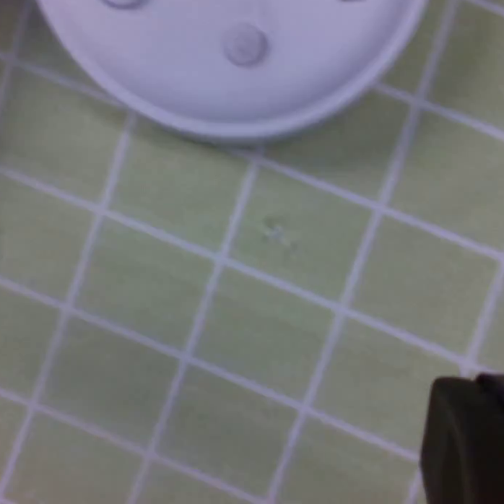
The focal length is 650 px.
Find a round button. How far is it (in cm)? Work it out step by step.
Location: (245, 40)
Endpoints: (222, 44), (267, 44)
Apparent span = 267 - 222 = 45 px
Real span ≈ 1.4 cm
Depth = focal length * real span / apparent span = 650 * 1.4 / 45 = 20.2 cm
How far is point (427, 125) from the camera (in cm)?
23.9
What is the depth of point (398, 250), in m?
0.24
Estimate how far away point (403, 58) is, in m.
0.24
